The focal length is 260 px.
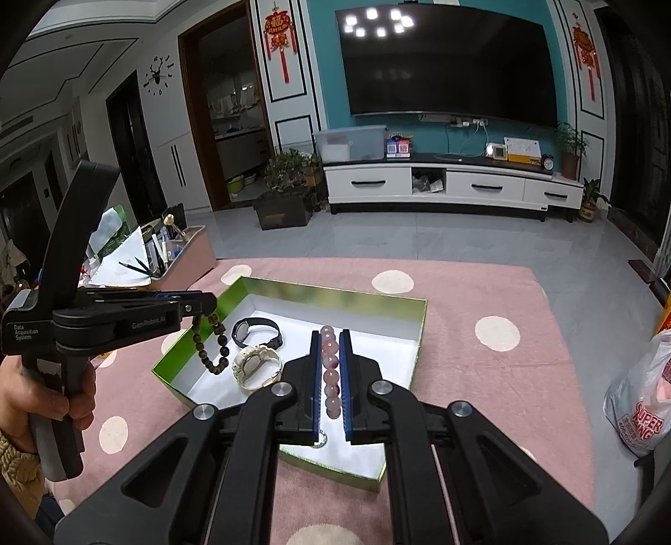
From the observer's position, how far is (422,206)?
172.5 cm

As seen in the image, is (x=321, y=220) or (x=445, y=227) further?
(x=321, y=220)

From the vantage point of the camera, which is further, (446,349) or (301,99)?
(301,99)

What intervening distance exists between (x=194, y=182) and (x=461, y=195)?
2.60 m

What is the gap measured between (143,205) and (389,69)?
12.337ft

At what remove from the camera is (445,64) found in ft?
4.08

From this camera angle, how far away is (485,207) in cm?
158.2

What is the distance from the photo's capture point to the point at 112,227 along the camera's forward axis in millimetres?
524

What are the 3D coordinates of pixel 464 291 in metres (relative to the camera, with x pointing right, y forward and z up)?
(0.219, 0.389, -0.031)

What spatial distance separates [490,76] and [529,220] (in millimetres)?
1113

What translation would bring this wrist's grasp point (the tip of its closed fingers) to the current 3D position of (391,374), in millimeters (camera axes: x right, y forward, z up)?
(70, 158, -86)

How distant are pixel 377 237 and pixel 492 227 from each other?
2.628 feet

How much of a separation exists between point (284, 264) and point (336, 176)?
4.442 feet

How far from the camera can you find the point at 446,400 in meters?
0.24

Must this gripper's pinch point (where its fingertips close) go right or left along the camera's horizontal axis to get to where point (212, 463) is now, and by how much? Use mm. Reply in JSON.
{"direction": "left", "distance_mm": 32}

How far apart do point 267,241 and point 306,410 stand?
172.6 centimetres

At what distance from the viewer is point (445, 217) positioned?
5.424 feet

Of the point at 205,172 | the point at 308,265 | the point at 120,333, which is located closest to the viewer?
the point at 120,333

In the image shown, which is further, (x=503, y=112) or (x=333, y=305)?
(x=503, y=112)

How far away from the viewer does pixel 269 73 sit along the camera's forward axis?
5.276ft

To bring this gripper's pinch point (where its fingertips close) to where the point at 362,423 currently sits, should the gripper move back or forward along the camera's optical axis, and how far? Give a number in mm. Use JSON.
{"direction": "back", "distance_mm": 66}

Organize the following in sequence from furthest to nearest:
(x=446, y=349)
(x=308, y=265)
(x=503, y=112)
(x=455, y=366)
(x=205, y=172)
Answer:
1. (x=205, y=172)
2. (x=503, y=112)
3. (x=308, y=265)
4. (x=446, y=349)
5. (x=455, y=366)

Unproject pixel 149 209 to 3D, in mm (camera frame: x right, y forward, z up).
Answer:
(-2863, 3218, 979)

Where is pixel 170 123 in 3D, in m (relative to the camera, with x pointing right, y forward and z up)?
(-1.774, 2.067, 1.627)

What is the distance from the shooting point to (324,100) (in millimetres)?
1685

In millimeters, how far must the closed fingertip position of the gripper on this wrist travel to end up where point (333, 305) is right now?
213

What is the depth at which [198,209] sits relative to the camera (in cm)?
265.3
